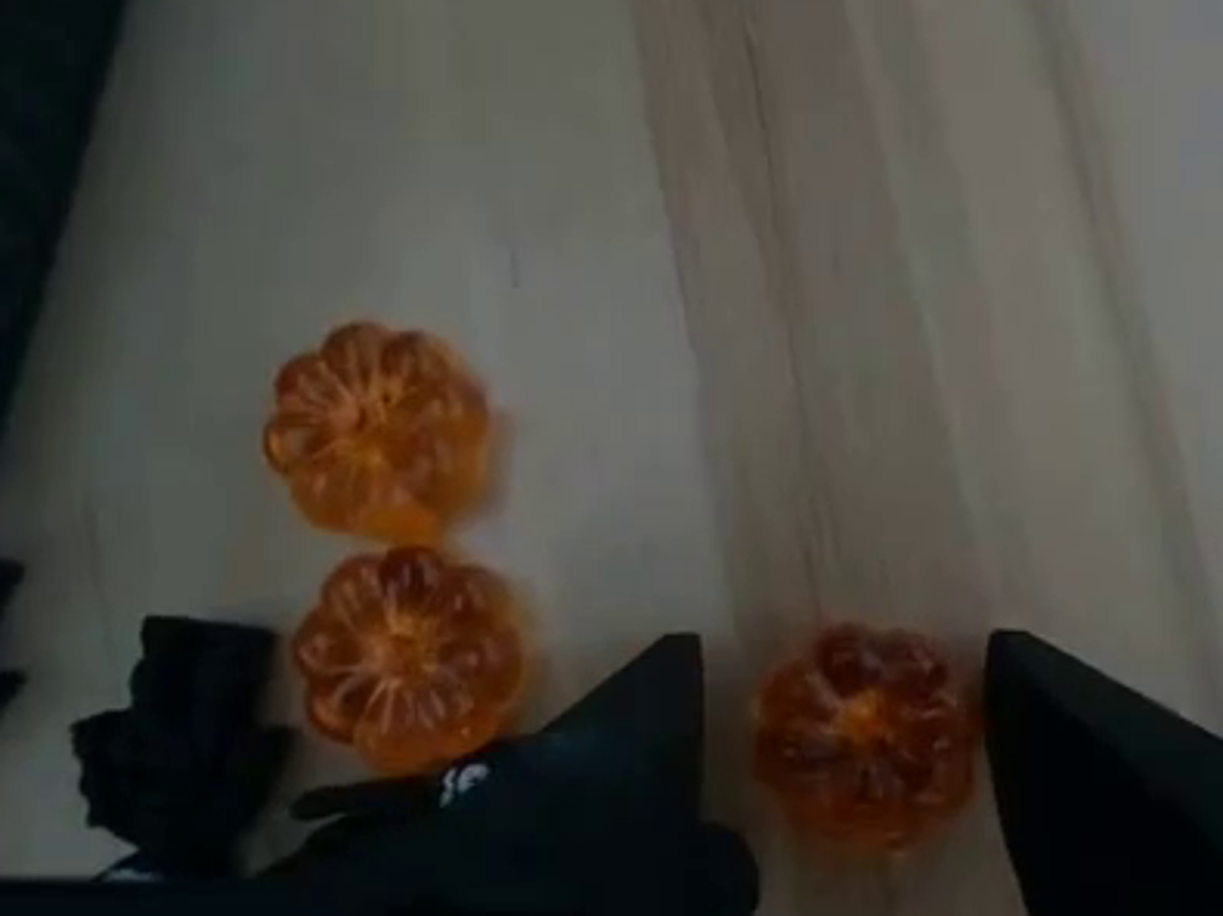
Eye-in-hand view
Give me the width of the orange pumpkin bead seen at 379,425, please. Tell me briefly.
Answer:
The orange pumpkin bead seen at 379,425 is roughly 23 mm across.
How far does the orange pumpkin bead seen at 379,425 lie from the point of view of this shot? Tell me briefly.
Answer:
The range from the camera to the orange pumpkin bead seen at 379,425 is 107 mm.
